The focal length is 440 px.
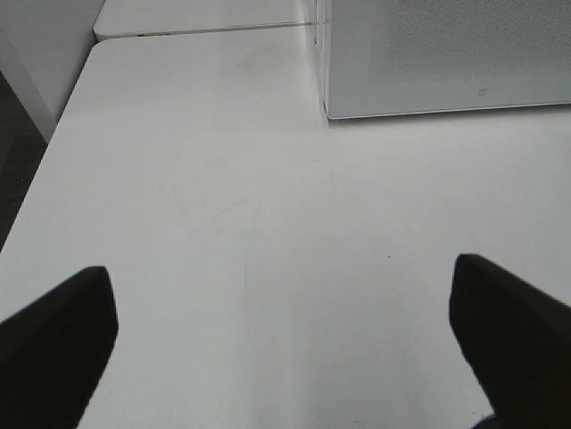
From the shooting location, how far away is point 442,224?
1.376ft

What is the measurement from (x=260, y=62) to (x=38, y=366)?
1.891 feet

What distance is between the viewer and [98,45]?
2.214 ft

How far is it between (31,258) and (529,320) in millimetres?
443

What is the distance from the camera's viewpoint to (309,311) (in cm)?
37.0

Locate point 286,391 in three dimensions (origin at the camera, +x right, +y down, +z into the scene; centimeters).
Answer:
(0.2, 14.6, 33.0)

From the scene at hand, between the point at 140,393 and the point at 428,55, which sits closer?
the point at 140,393

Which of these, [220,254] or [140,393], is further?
[220,254]

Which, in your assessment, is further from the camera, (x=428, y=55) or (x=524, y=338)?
(x=428, y=55)

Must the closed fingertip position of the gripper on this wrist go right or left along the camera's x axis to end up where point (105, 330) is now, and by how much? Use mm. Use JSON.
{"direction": "left", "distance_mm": 46}

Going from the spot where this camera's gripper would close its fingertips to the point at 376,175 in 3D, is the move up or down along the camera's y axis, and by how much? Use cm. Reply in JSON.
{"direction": "up", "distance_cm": 5.2}

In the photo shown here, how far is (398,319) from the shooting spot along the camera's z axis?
362mm

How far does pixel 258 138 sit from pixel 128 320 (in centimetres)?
24.5

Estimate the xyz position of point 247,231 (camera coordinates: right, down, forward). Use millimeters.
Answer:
(-35, 36, 428)

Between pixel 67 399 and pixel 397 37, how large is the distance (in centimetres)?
41.9

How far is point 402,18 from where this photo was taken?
41.7 centimetres

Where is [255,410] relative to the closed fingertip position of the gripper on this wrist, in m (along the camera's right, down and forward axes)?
(-0.021, 0.125, 0.202)

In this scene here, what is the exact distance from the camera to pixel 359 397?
0.324 meters

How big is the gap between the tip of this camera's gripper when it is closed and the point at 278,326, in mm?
254

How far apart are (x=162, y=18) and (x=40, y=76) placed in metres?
0.246

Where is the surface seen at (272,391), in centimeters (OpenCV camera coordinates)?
(-0.8, 14.6, 33.0)

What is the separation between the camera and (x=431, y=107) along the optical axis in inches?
19.81

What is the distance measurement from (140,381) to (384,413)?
0.184 metres

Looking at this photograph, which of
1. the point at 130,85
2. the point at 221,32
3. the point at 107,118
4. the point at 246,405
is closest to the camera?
the point at 246,405

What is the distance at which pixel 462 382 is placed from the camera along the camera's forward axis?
1.073 feet

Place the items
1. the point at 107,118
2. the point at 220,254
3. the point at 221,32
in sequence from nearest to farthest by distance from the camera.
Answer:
the point at 220,254 → the point at 107,118 → the point at 221,32

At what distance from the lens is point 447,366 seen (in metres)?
0.335
